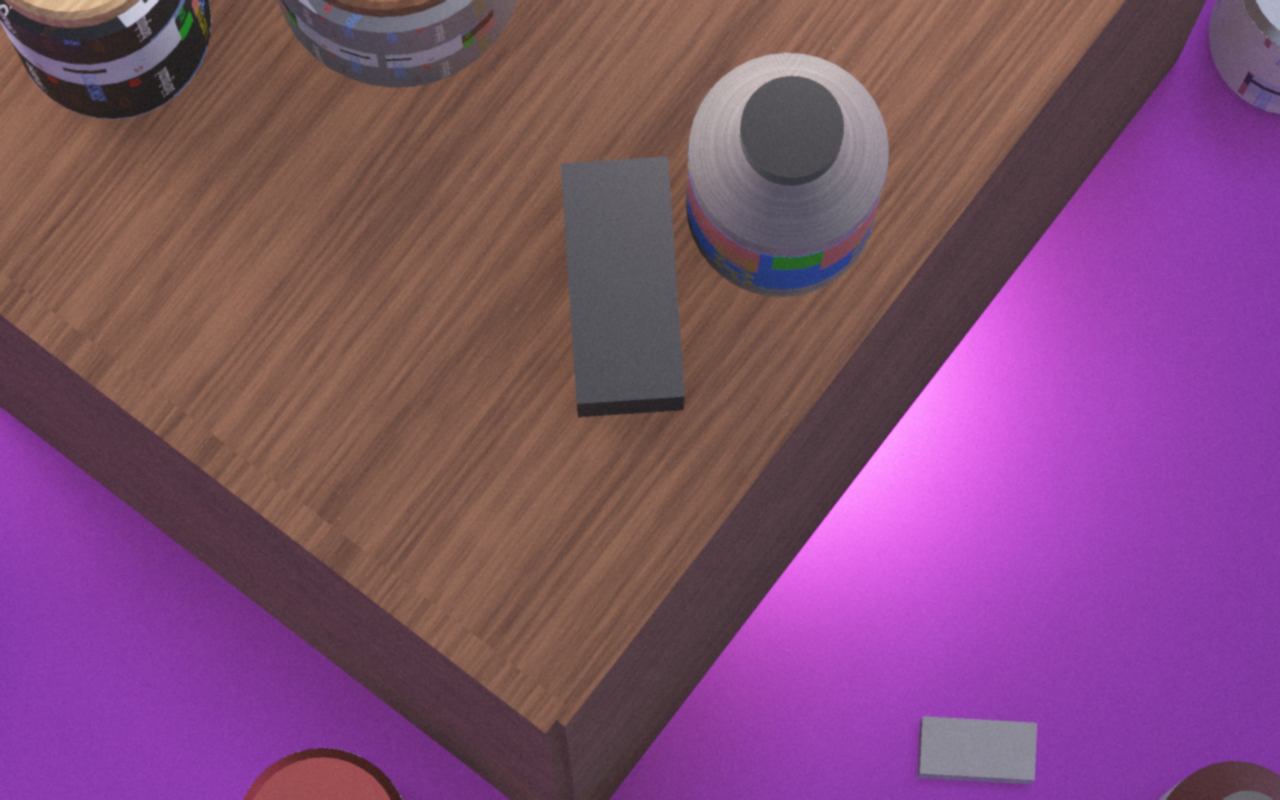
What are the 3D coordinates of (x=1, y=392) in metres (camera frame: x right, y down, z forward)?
(-0.245, -0.003, 2.179)

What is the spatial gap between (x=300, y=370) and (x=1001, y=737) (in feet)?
1.859

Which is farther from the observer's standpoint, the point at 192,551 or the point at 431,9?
the point at 192,551

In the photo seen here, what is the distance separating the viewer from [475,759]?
217.4 cm

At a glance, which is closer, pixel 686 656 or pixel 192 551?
pixel 686 656

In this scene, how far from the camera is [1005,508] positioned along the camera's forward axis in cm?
228.2

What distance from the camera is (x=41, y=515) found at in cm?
228.1

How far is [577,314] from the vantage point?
1.728 meters

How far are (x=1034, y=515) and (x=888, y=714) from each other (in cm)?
10.0

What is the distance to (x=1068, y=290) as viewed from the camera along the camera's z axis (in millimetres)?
2294

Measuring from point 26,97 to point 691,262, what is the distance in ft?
0.700

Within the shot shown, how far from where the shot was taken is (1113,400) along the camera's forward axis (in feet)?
7.506

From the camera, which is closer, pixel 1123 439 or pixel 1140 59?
pixel 1140 59

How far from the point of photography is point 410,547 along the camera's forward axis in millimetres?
1749

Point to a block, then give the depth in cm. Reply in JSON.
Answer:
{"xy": [622, 287], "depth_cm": 172.9}

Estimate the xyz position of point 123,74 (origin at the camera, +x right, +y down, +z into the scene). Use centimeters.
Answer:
(-15.5, -9.7, 169.9)

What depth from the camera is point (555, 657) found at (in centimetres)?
174.4

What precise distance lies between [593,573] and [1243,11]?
1.813 ft
